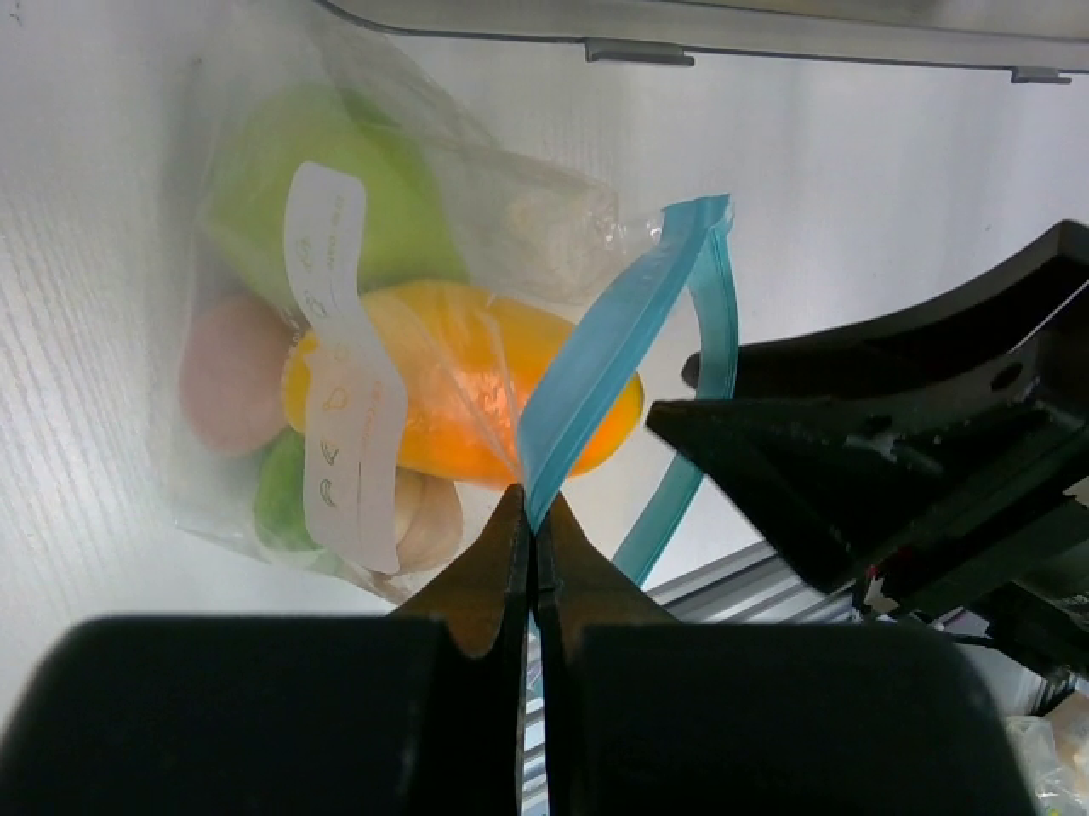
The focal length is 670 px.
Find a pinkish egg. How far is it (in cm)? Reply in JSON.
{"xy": [240, 340], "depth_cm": 25.0}
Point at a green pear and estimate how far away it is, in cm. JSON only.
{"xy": [327, 126], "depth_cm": 23.8}
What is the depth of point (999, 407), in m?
0.148
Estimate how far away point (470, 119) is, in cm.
26.6
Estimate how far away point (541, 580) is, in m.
0.093
